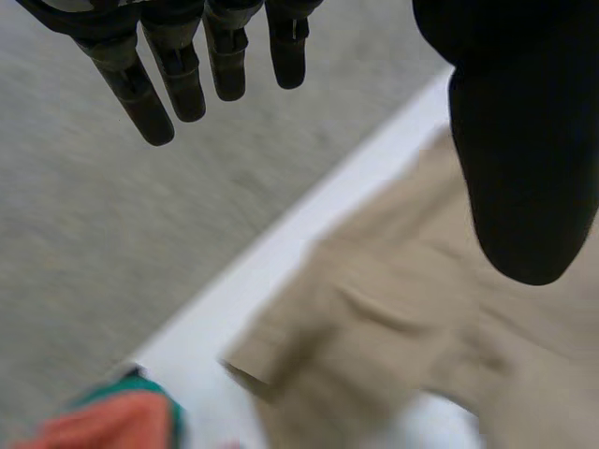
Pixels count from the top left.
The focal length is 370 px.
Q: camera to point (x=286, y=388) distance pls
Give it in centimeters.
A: Approx. 35.7 cm
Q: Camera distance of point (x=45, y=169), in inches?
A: Approx. 19.6 in
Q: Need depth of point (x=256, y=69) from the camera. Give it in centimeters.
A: Approx. 63.9 cm
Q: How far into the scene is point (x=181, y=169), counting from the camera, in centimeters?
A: Approx. 59.6 cm
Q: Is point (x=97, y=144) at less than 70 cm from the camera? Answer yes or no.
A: Yes
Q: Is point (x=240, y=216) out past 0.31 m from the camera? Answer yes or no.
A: Yes
